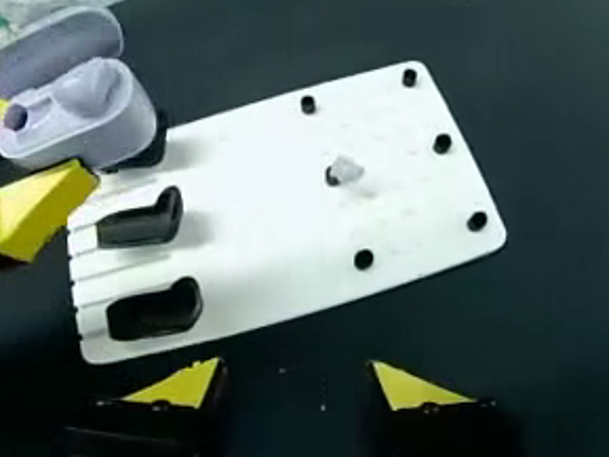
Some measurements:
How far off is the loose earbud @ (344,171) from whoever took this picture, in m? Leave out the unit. 0.267
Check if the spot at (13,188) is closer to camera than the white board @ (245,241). yes
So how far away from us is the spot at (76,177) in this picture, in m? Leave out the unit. 0.123
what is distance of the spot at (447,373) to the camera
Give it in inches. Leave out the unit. 10.3
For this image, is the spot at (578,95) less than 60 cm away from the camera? yes
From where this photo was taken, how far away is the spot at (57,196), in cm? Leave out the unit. 12.2
